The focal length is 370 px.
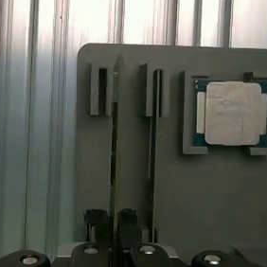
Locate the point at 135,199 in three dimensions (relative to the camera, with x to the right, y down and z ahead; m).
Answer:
(0.001, 0.046, 0.266)

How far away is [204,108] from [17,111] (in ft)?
0.425

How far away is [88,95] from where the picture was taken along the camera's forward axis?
0.256m

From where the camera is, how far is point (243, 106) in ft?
0.846

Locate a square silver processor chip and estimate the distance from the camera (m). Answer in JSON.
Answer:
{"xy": [234, 113], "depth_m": 0.257}

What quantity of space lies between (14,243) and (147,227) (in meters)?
0.096

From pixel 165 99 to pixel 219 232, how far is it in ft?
0.345

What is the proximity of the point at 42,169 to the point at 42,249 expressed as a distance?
0.058 meters

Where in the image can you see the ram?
(114, 140)

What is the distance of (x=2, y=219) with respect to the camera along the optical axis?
26.1 centimetres

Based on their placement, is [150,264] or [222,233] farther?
[222,233]

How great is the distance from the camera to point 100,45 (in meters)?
0.257

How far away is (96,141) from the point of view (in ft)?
0.852

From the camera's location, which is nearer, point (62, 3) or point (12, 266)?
point (12, 266)

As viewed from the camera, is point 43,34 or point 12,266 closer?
point 12,266

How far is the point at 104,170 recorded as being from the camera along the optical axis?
262mm

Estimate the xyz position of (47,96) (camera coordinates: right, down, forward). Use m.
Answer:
(-0.061, -0.027, 0.260)

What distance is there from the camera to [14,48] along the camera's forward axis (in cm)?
25.4

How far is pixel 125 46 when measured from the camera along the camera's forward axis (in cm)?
25.9
